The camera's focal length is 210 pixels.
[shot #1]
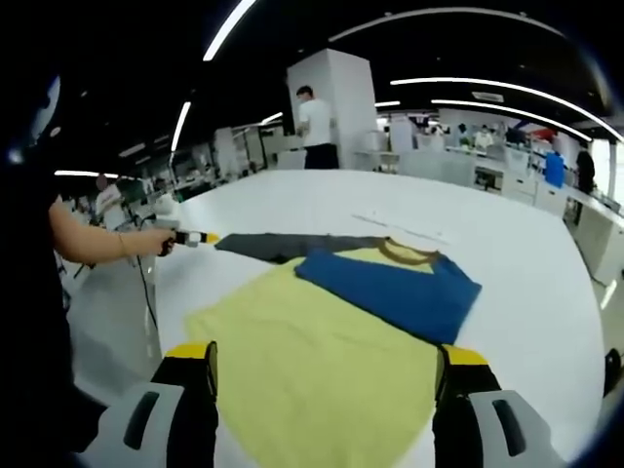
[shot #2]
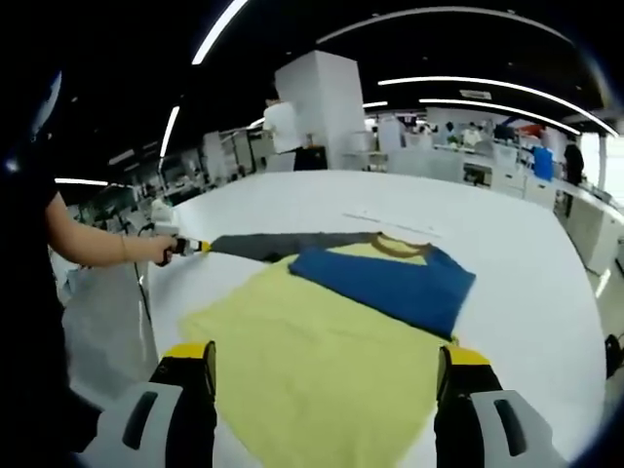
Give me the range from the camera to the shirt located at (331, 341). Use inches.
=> 9.3
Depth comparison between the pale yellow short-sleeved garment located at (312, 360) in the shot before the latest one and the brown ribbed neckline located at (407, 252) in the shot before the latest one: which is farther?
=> brown ribbed neckline
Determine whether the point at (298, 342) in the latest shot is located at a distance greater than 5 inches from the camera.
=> yes
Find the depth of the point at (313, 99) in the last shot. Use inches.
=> 98.2
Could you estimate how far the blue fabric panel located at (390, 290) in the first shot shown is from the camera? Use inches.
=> 12.0
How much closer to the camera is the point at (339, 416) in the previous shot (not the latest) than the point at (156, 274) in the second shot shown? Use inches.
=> 12.0
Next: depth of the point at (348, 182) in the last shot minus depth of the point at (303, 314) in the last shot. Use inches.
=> 25.6
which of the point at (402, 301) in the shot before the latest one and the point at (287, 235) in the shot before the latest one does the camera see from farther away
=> point at (287, 235) in the shot before the latest one
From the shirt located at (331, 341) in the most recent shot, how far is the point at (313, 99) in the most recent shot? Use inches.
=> 128.7
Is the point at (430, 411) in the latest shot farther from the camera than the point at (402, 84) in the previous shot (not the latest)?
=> no
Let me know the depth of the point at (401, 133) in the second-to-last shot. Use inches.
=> 80.5
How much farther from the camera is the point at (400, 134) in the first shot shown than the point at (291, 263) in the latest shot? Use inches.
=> 65.9
